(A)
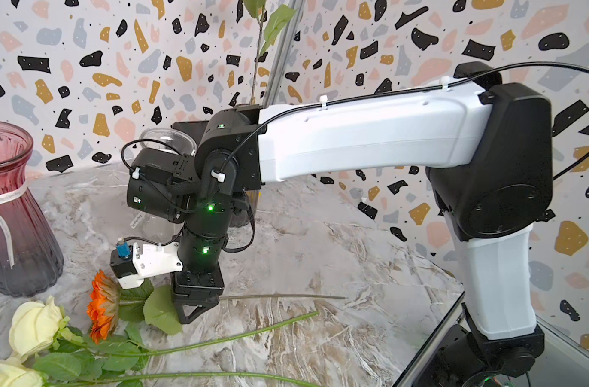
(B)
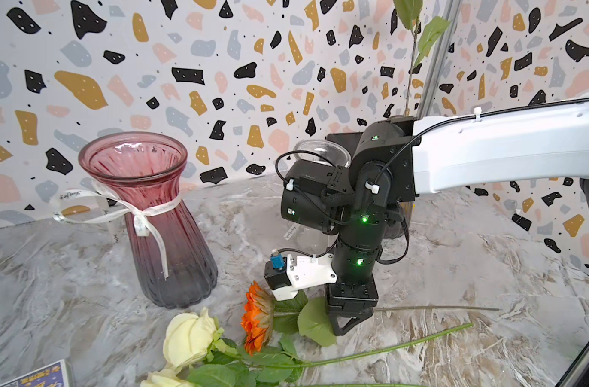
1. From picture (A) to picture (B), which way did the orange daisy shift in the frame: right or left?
Right.
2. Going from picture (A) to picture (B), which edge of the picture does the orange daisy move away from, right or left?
Left.
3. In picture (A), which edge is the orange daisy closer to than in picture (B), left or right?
Left.
